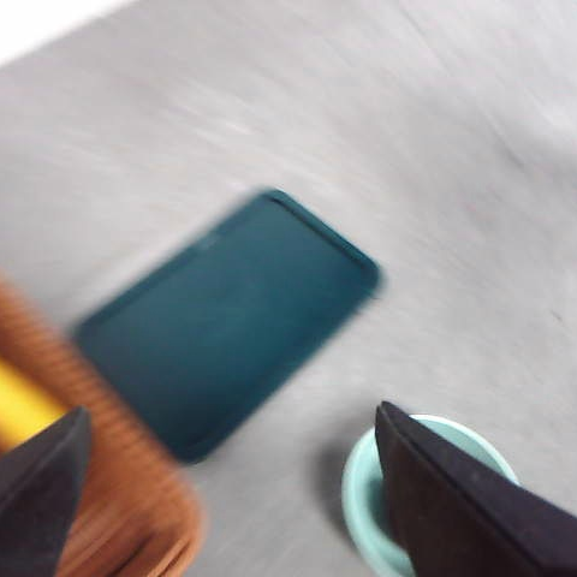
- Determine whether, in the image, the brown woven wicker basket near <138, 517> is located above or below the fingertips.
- Below.
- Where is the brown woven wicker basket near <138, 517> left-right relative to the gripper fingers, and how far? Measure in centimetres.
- 7.1 centimetres to the left.
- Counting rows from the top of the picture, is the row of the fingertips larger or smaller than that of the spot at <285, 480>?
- Smaller.
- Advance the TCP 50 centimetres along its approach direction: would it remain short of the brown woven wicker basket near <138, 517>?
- No.
